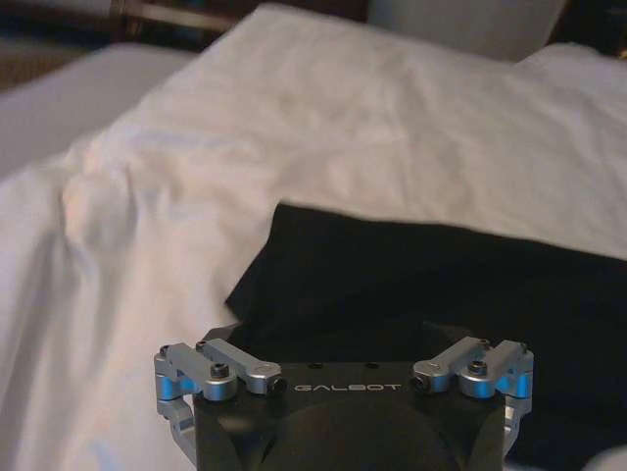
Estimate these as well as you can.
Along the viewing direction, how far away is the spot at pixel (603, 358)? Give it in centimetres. 27.7 cm
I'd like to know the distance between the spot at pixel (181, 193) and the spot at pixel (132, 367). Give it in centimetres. 19.8 cm
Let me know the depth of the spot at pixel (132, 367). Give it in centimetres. 23.4 cm
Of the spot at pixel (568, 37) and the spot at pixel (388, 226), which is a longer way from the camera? the spot at pixel (568, 37)
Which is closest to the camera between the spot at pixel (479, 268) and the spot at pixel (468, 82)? the spot at pixel (479, 268)
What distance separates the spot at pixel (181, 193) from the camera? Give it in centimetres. 38.6 cm
